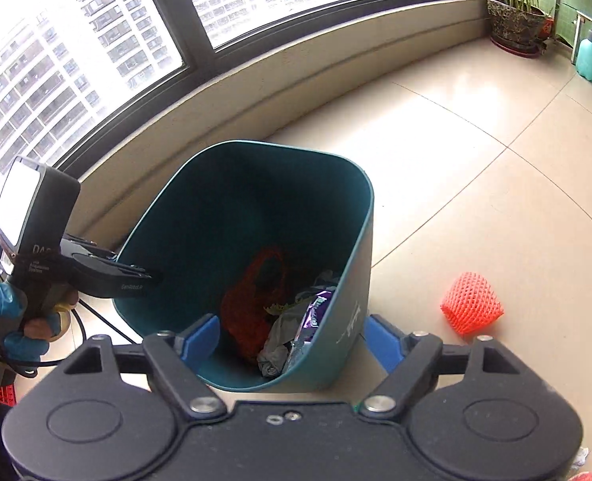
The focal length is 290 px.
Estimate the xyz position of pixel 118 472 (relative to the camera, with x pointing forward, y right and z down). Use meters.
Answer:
(0.031, -0.030, 0.039)

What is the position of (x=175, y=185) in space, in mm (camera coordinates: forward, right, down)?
(305, -134, -62)

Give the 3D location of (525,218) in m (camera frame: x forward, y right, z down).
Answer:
(0.464, 0.466, -0.048)

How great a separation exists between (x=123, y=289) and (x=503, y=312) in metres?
0.487

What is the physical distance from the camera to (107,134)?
552mm

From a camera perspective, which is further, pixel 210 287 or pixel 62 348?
pixel 62 348

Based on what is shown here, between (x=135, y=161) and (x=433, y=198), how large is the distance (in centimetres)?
66.1

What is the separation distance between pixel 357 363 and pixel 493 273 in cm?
28.3

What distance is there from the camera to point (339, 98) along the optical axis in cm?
77.9

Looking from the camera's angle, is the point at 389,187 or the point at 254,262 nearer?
the point at 254,262

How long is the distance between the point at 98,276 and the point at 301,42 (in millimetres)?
718

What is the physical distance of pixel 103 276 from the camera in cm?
17.8

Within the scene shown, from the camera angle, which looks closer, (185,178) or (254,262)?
(185,178)

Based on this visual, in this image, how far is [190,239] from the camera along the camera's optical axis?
0.351 m

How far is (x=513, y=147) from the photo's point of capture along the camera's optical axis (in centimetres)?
56.4

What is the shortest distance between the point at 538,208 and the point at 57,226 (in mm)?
740

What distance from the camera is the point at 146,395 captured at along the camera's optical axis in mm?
54

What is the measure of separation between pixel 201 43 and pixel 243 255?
50.8cm

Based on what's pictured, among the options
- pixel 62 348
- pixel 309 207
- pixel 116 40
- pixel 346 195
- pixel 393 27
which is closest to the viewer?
pixel 346 195

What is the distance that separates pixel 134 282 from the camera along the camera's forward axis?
21.2 centimetres

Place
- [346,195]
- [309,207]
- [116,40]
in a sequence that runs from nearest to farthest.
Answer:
[346,195], [309,207], [116,40]

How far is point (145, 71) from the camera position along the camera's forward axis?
0.548 metres

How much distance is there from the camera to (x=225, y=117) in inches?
26.30
